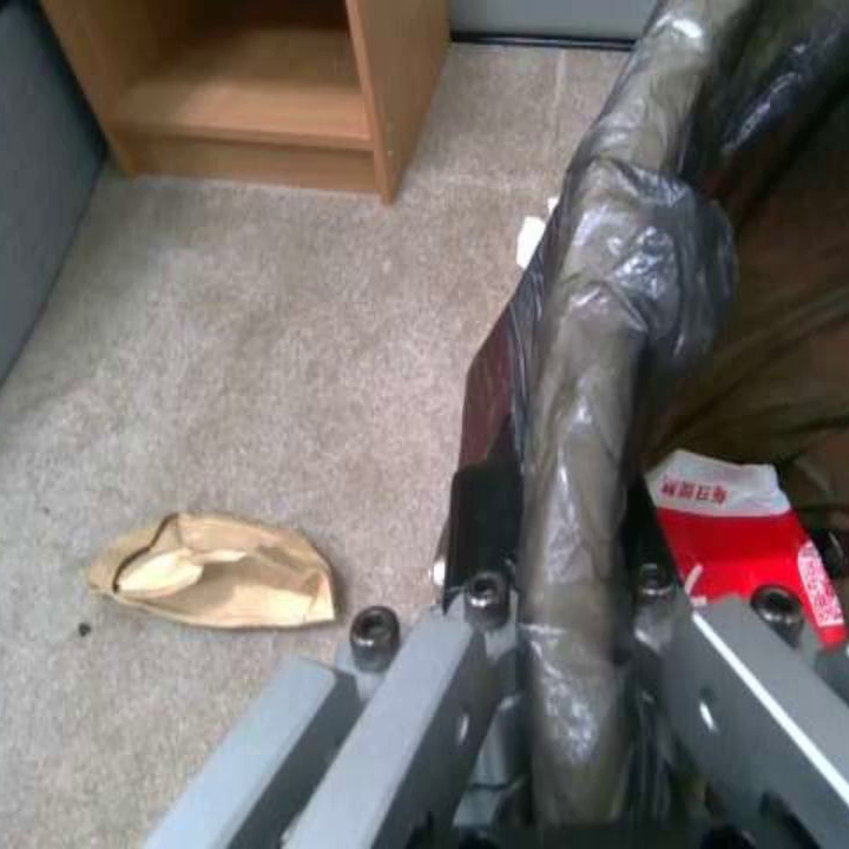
The actual length of the brown wrapper near x=210, y=573 is close to 0.224 metres.
